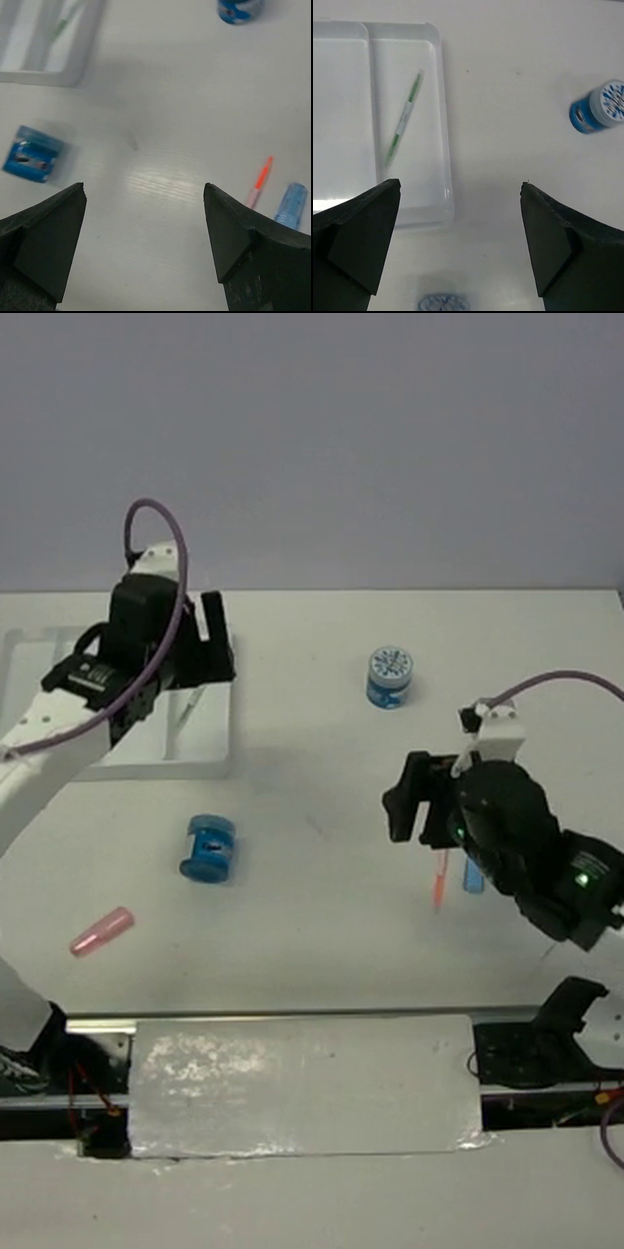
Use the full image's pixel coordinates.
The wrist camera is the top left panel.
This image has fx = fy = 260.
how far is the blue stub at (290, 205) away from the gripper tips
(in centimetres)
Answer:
22.0
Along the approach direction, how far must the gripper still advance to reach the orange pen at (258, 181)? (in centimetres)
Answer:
9.9
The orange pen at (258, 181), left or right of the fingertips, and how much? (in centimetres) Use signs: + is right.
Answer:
+13.4
